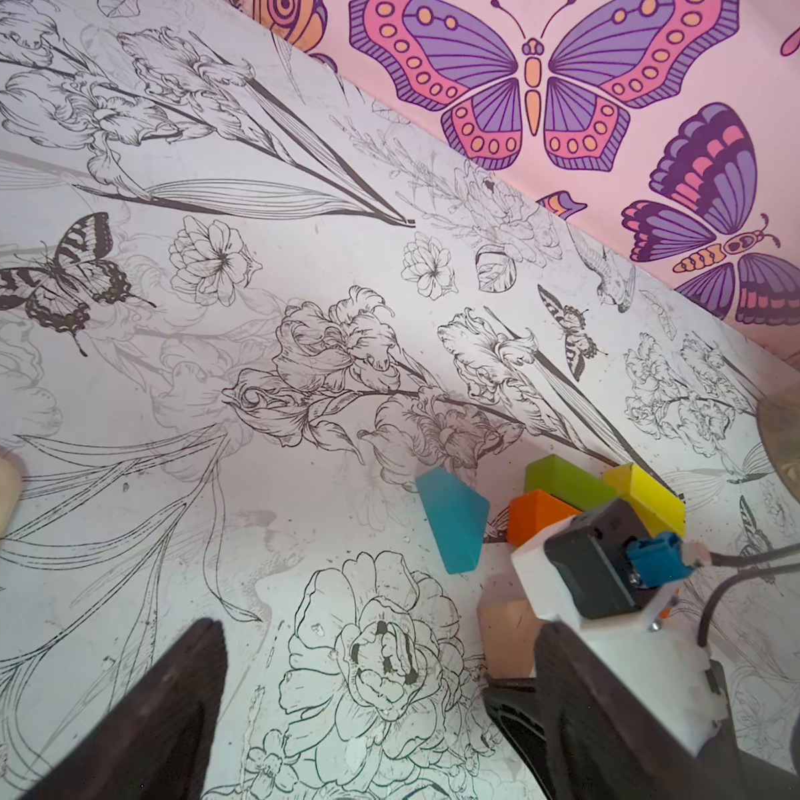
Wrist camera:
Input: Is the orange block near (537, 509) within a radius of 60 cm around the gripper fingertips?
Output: Yep.
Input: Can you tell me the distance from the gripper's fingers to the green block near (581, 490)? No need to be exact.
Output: 26 cm.
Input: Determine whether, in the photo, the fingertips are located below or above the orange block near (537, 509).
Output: Below.
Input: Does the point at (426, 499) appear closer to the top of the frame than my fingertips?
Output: Yep.
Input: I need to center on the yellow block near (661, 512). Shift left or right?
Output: Right.
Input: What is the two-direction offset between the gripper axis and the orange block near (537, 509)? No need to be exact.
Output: Right: 10 cm; down: 11 cm.
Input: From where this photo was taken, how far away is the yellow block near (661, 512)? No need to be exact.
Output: 35 cm.
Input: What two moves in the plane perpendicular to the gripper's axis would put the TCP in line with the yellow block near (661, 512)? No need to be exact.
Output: Right: 21 cm; down: 15 cm.
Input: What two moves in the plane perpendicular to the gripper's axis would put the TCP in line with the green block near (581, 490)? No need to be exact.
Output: Right: 14 cm; down: 11 cm.
